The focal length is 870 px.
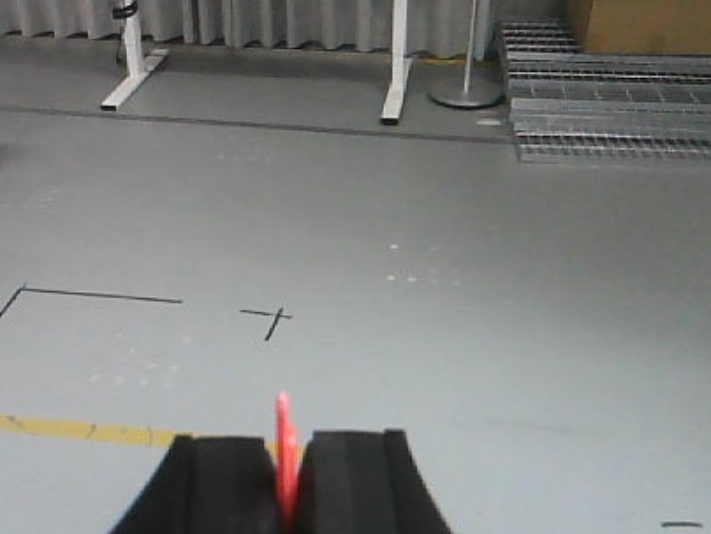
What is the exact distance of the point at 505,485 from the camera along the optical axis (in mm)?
1536

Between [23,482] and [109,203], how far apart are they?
3.569ft

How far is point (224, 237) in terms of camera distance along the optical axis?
2.261 meters

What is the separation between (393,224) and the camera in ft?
7.682

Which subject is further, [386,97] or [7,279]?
[386,97]

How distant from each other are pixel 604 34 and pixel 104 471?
7.121 ft

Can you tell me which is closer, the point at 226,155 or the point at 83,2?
the point at 226,155

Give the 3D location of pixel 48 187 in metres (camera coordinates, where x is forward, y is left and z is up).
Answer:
(2.494, 0.901, 0.233)

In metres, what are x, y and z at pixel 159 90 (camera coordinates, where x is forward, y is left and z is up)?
(3.199, 0.732, 0.658)

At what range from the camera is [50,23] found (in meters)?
3.664

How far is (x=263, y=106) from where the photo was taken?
10.121 ft

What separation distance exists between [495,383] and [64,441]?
851mm

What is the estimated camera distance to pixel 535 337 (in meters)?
1.921

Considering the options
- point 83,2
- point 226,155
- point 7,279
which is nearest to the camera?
point 7,279

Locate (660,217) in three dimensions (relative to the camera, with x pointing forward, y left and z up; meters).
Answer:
(2.414, -0.814, 0.132)

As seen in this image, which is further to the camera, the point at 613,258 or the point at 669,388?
the point at 613,258

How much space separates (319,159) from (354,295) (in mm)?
778

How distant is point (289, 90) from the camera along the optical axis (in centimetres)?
321.4

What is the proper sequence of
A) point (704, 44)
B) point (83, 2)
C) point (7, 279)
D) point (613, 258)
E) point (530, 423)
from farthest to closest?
point (83, 2) > point (704, 44) > point (613, 258) > point (7, 279) > point (530, 423)

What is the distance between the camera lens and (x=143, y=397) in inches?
67.03

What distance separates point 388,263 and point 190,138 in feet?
3.243

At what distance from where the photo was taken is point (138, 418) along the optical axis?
5.396ft

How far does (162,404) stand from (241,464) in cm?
163.4
